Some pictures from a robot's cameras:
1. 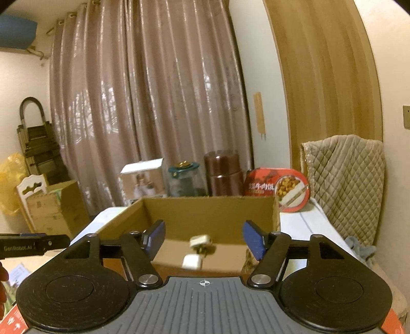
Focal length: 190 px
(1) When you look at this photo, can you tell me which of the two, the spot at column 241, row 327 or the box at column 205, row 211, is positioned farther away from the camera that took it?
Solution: box at column 205, row 211
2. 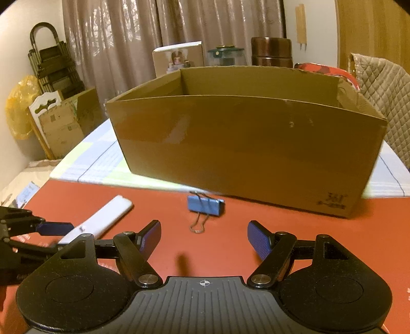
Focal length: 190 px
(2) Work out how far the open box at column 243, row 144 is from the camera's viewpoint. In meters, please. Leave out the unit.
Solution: 0.187
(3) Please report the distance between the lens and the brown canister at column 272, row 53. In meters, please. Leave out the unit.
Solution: 0.386
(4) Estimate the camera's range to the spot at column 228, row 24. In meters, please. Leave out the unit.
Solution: 1.019
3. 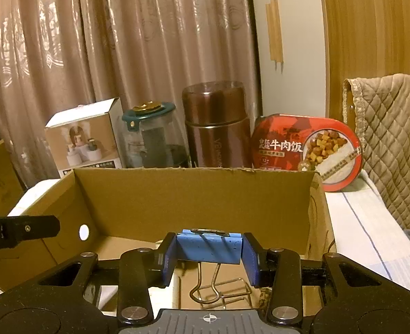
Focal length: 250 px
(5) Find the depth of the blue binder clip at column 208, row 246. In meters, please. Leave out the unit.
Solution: 0.121
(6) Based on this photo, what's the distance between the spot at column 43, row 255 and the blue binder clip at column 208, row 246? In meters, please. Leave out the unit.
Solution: 0.281
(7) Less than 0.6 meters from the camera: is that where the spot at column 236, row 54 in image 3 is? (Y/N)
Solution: N
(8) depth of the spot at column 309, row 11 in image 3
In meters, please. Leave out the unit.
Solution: 0.493
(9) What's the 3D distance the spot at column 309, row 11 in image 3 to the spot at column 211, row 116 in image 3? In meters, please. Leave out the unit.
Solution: 0.380
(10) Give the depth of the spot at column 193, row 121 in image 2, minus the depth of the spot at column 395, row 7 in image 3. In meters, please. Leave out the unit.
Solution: -0.190
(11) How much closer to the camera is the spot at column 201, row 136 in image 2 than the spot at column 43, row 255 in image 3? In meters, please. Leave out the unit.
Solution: 0.076
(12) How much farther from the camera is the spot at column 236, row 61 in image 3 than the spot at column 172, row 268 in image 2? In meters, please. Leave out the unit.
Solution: 1.100
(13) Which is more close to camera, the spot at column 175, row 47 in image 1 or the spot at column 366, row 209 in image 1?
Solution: spot at column 366, row 209 in image 1
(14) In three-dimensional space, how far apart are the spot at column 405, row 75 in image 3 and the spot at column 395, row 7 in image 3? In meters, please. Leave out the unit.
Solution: 0.168
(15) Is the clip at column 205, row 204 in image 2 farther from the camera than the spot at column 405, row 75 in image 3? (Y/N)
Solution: N
